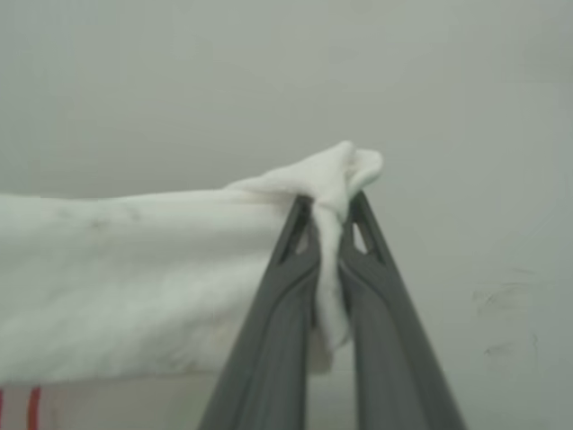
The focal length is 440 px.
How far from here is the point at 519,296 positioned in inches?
25.16

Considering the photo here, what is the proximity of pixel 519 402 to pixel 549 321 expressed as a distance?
6.13 inches

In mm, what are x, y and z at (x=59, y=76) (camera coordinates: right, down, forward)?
(-305, -188, 599)

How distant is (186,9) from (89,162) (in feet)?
0.843

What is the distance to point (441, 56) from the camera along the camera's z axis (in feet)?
1.737

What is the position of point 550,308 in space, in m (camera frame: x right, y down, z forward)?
(0.398, 0.141, 0.640)

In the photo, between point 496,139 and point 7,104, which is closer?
point 496,139

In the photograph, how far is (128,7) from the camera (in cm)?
55.5

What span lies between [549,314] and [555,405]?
0.577 ft

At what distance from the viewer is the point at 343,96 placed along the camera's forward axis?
56.3 centimetres

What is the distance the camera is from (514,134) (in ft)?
1.818

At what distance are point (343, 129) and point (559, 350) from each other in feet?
1.597

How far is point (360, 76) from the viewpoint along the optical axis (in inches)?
21.71

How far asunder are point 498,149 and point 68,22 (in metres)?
0.593

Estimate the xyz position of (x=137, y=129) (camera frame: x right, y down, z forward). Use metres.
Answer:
(-0.205, -0.118, 0.614)

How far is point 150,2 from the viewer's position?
54.9cm

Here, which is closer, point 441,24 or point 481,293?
point 441,24

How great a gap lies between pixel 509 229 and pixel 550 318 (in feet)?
0.543

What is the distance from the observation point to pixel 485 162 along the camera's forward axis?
22.54 inches

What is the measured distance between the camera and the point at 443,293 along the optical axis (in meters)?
0.651

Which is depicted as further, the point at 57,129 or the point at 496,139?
the point at 57,129
